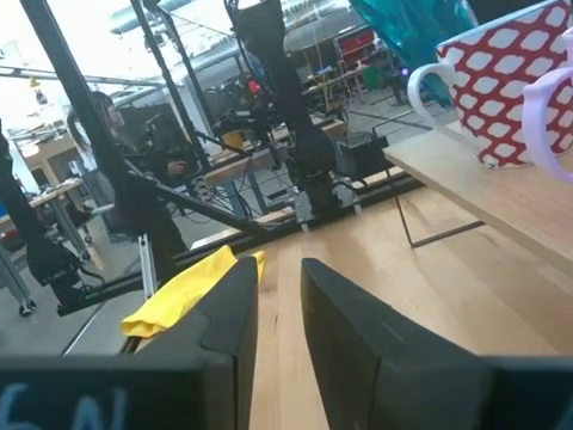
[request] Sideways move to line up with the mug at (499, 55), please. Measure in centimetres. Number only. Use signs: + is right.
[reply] 16.6
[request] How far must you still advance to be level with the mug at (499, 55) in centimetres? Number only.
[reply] 19.6
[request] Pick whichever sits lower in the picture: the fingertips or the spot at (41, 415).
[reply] the spot at (41, 415)
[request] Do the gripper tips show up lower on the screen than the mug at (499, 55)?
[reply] yes
